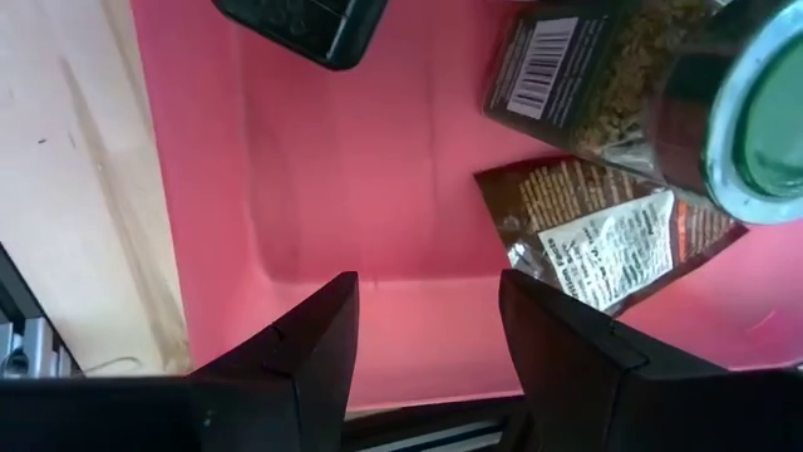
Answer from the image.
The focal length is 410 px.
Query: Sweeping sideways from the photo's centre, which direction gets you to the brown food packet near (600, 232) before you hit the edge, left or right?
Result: right
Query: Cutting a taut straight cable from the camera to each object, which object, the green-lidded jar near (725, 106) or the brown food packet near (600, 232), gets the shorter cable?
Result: the green-lidded jar
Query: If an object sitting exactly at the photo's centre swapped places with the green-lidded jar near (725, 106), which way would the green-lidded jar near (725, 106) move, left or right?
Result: left
